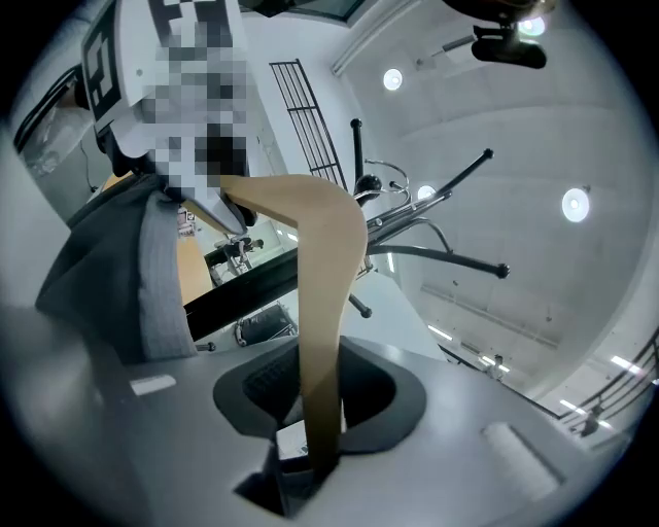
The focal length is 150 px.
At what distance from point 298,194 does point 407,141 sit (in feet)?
16.17

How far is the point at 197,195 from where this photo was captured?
3.28 inches

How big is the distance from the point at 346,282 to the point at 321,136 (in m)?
4.27

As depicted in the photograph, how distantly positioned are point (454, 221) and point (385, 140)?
2.96m

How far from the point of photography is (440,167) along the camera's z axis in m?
3.06

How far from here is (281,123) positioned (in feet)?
9.07

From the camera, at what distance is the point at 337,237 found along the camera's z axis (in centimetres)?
10.2

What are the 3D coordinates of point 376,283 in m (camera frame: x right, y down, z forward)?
(1.172, 0.567, 3.667)

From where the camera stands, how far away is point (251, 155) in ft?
0.40

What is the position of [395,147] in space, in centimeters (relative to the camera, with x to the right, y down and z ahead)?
(189.2, -314.8, 359.0)

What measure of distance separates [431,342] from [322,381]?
2.92 meters

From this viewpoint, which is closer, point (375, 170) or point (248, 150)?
point (248, 150)

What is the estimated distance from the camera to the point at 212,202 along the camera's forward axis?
0.317ft

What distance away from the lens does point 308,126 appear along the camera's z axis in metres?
2.99

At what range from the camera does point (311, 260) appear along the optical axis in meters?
0.10

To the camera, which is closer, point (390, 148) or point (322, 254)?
point (322, 254)

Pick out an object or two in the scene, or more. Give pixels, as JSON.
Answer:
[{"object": "garment", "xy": [135, 269]}]
